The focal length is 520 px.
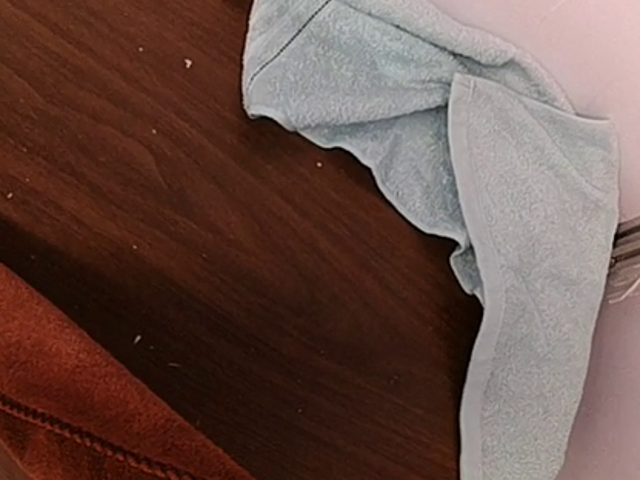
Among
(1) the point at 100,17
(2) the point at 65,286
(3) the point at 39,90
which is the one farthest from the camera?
(1) the point at 100,17

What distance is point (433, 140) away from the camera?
35.1cm

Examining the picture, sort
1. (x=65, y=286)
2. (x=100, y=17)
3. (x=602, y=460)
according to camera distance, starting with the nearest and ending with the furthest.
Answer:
1. (x=65, y=286)
2. (x=100, y=17)
3. (x=602, y=460)

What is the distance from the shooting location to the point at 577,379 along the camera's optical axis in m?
0.335

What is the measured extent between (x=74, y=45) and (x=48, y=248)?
0.431ft

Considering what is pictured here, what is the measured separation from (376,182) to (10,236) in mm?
223

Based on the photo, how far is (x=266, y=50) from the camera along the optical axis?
32.2 cm

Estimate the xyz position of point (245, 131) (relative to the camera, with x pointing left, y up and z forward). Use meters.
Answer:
(0.046, 0.066, 0.313)

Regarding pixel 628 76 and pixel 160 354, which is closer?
pixel 160 354

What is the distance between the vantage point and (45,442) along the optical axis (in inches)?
7.21

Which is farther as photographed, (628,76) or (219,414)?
(628,76)

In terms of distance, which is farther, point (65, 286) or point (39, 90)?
point (39, 90)

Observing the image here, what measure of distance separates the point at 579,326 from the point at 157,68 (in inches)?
13.35

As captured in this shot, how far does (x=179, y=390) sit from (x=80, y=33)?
0.743ft

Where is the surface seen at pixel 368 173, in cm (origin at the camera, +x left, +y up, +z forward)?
(-3.1, 4.3, 33.6)

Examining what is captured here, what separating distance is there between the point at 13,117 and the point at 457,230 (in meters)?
0.281

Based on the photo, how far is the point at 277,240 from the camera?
0.300m

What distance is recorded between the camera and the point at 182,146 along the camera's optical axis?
0.968 ft

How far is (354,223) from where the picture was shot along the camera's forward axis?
32.0cm

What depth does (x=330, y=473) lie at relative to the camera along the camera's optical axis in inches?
10.60

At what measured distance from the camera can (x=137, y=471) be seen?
0.170 meters

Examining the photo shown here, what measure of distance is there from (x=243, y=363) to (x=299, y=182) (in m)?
0.113

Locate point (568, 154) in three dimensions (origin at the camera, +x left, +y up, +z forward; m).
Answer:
(-0.193, 0.068, 0.372)
